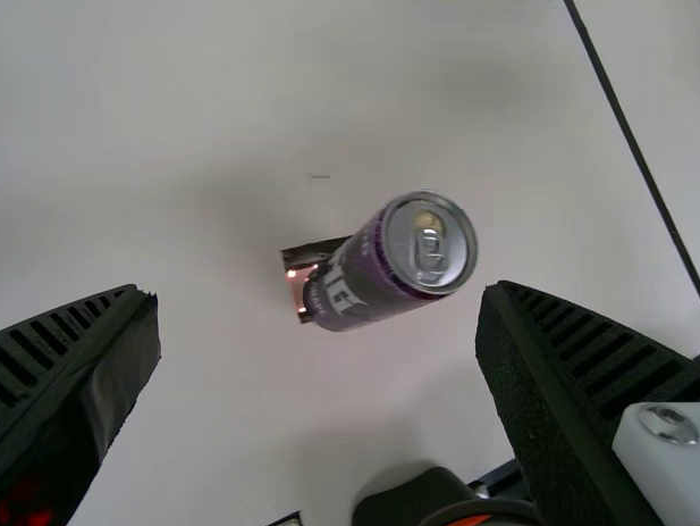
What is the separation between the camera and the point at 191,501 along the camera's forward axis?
0.291 meters

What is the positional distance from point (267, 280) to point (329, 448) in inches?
5.28

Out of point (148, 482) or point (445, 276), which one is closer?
point (445, 276)

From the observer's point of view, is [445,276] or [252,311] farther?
[252,311]

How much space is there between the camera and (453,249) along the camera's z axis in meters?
0.227

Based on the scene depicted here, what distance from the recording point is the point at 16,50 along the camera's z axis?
12.69 inches

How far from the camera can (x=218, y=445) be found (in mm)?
304

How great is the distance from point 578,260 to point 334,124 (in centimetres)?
28.5

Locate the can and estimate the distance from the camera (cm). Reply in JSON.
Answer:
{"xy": [387, 264], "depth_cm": 21.7}

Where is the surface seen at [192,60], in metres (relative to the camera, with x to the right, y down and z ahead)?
(-0.133, -0.170, 0.368)

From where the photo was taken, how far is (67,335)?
92 millimetres

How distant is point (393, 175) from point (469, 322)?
14.9 cm

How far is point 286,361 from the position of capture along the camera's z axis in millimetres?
334

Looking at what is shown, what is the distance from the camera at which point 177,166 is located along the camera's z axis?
34.2 centimetres

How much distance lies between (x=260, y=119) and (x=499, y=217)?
245 mm

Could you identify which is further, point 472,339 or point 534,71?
point 534,71

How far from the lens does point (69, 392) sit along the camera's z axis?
7.7 cm

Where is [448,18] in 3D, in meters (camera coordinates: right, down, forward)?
(0.109, -0.270, 0.483)
